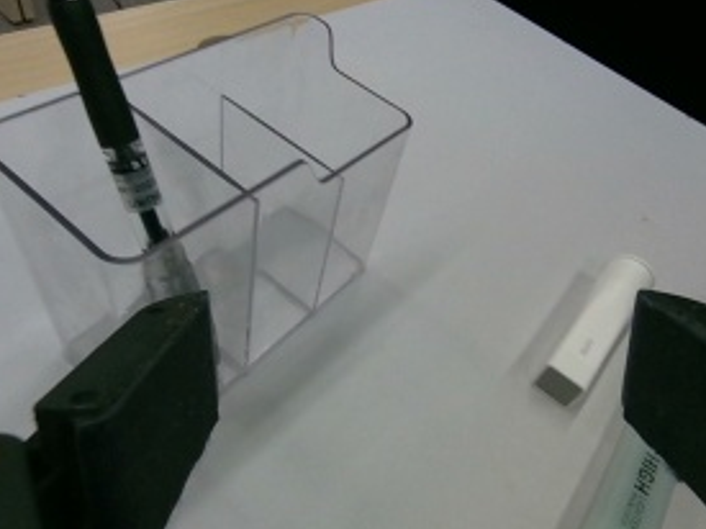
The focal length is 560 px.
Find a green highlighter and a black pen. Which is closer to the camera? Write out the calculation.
Green highlighter: at (619, 514), depth: about 20.4 cm
Black pen: at (109, 116), depth: about 15.2 cm
Comparison: 15.2 < 20.4
Answer: black pen
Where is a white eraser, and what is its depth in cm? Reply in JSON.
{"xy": [596, 324], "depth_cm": 25.3}
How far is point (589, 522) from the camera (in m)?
0.205
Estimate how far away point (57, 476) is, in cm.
6.3
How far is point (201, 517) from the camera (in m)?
0.189
